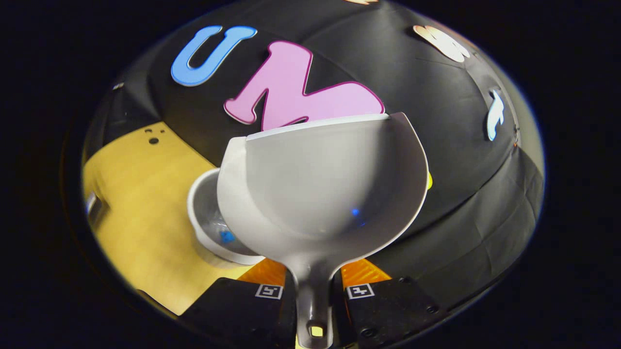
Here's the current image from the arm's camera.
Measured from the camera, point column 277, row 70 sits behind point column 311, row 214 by 14 centimeters.
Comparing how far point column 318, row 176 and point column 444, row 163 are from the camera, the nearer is point column 318, row 176.
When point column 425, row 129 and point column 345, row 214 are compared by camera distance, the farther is point column 425, row 129.
